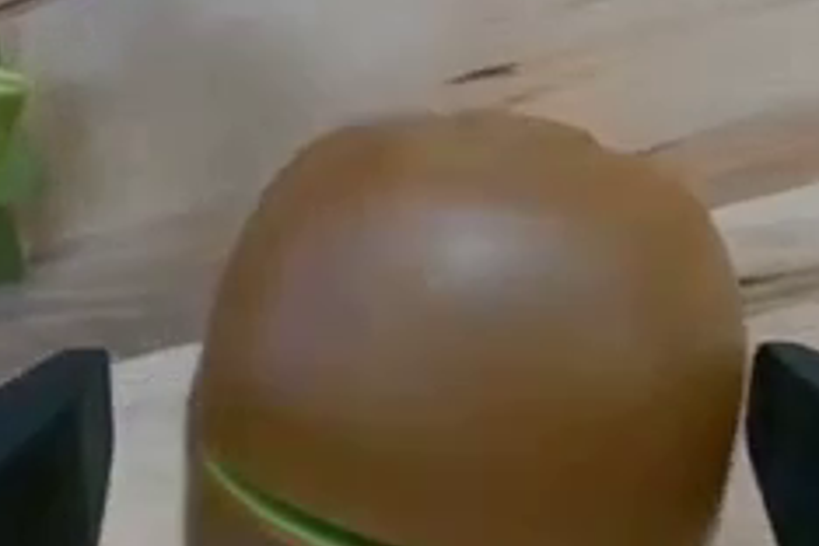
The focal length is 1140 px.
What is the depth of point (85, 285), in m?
0.141
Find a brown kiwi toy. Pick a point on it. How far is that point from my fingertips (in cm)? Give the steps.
Where the fingertips would meet: at (446, 389), depth ≈ 10.9 cm
Brown kiwi toy: at (467, 393), depth ≈ 9.2 cm
Forward = object depth - fingertip depth = 9.2 - 10.9 = -1.7 cm
Right of the fingertips ≈ 0.0 cm
Down from the fingertips ≈ -0.3 cm
Total distance = √(forward² + right² + down²) = √((-1.7)² + 0.0² + (-0.3)²) = 1.7 cm
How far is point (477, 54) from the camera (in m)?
0.129
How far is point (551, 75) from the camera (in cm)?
12.8
